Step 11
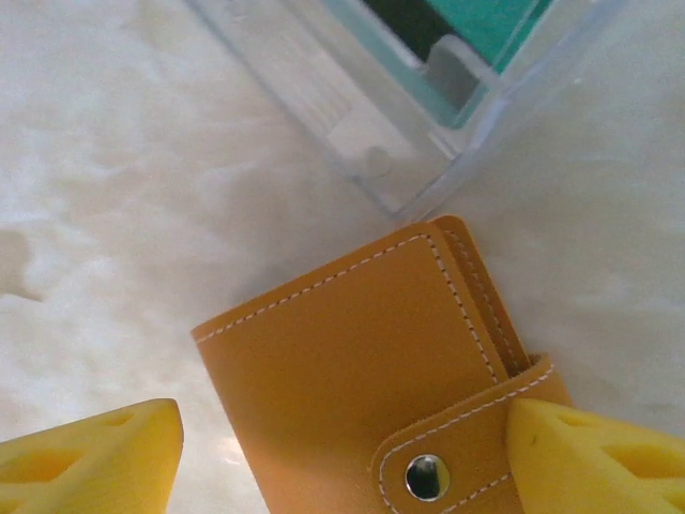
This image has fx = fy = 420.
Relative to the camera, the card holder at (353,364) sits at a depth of 9.2 centimeters.
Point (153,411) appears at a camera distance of 8.2 centimeters.
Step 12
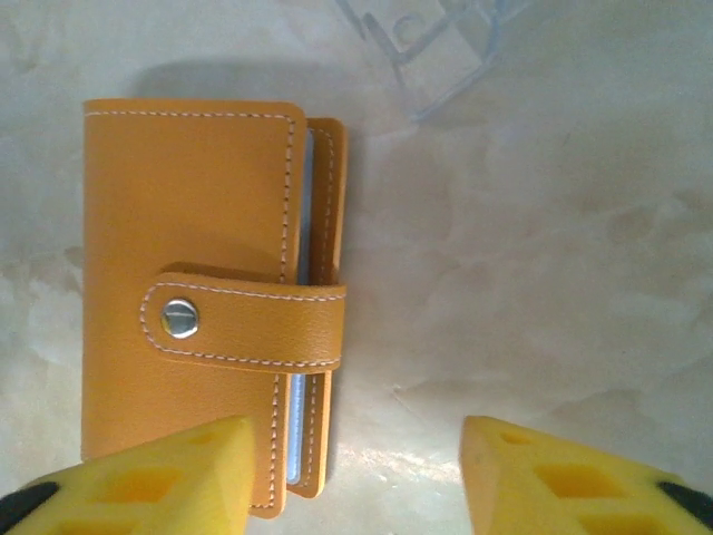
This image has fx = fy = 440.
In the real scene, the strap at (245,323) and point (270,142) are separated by 4.2 centimeters, point to point.
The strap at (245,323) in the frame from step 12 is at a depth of 10.2 centimeters.
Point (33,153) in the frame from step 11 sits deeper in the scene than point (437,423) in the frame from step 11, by 5.6 centimeters.
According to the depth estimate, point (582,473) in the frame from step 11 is 6.6 centimeters from the camera.
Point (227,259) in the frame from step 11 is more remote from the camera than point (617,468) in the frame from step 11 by 6.5 centimeters.
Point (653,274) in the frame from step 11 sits 9.9 centimeters from the camera.
